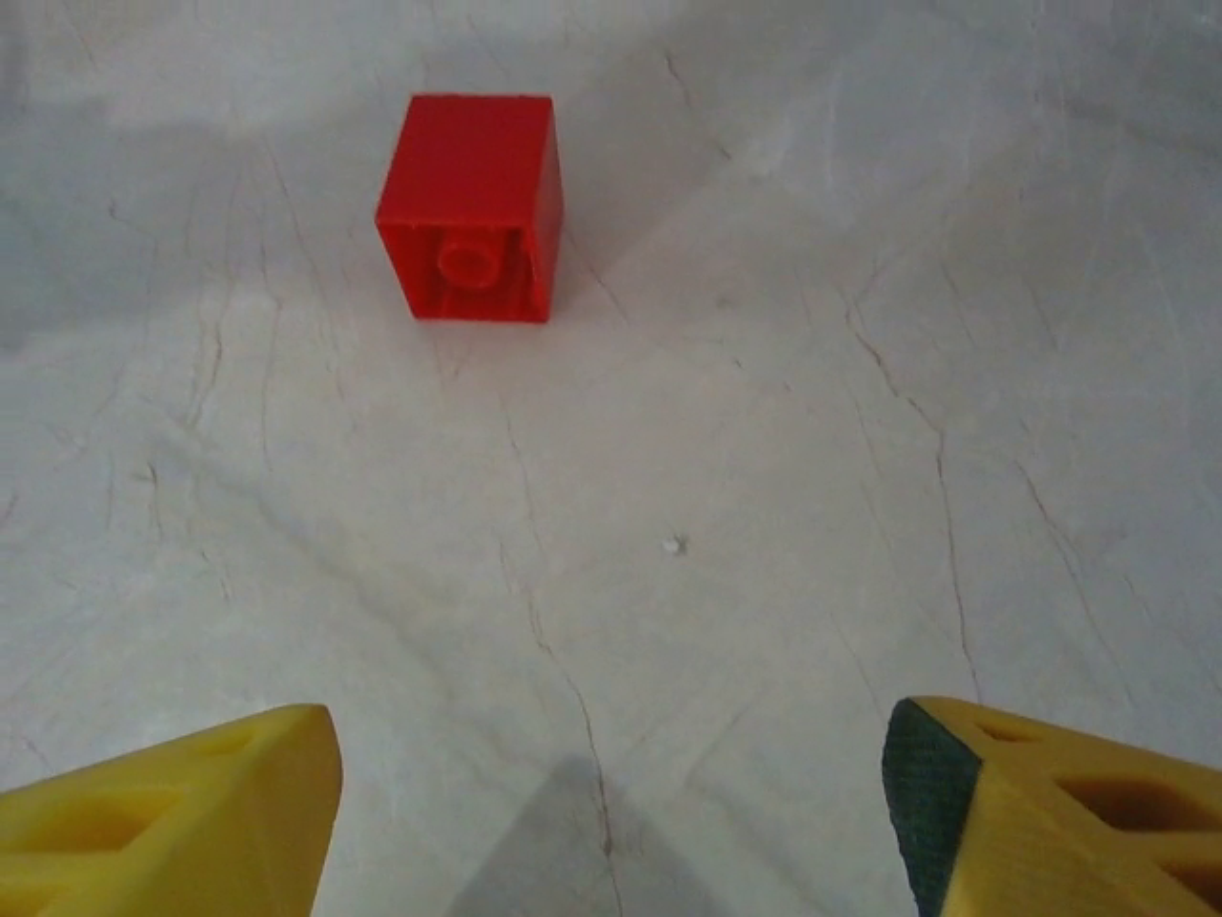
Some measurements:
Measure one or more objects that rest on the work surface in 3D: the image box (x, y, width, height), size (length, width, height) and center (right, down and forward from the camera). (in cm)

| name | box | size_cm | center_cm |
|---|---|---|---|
| red toy block | [376, 96, 187, 227] | [3.7, 3.4, 3.1] | [-2.8, -5.5, 16.8] |

